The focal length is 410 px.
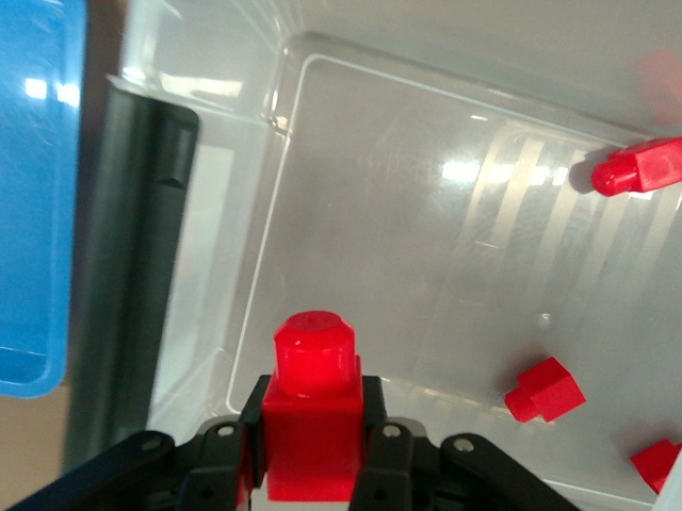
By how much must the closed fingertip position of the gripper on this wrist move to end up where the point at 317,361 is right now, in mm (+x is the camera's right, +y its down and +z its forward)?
(2, -31, -37)

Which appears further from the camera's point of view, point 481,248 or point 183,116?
point 481,248

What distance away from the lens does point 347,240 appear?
0.333m

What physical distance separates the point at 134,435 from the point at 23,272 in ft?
1.010

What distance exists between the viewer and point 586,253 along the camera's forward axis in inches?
13.22

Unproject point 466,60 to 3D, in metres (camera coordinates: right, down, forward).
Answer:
(0.085, -0.140, 0.287)

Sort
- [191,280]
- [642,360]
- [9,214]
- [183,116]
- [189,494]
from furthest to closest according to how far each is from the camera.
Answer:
[642,360], [9,214], [191,280], [183,116], [189,494]

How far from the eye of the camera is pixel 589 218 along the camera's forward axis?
0.329m

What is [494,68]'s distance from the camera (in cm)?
28.8

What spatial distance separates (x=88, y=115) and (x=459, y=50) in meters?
0.270

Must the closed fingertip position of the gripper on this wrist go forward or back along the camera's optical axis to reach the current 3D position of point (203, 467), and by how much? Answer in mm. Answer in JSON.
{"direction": "back", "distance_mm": 66}

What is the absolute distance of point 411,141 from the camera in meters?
0.314

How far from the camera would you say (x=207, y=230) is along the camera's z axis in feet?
0.848

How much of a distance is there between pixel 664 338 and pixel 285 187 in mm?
348

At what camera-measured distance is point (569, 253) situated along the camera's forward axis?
0.336m

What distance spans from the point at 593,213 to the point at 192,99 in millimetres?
304

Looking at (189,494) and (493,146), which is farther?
(493,146)

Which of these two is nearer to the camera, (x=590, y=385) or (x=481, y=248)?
(x=481, y=248)

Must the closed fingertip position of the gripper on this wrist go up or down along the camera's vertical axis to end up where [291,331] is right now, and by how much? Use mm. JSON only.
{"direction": "up", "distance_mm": 39}

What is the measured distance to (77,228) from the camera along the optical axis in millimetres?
309

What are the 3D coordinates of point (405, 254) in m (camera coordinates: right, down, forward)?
(0.050, -0.004, 0.336)

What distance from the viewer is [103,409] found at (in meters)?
0.175

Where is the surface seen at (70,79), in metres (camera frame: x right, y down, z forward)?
(-0.186, -0.123, 0.279)

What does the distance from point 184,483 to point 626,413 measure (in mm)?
417

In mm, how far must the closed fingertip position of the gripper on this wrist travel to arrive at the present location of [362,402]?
42

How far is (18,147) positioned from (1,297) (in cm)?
12.6

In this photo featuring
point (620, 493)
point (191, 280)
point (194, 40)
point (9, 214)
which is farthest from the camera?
point (620, 493)
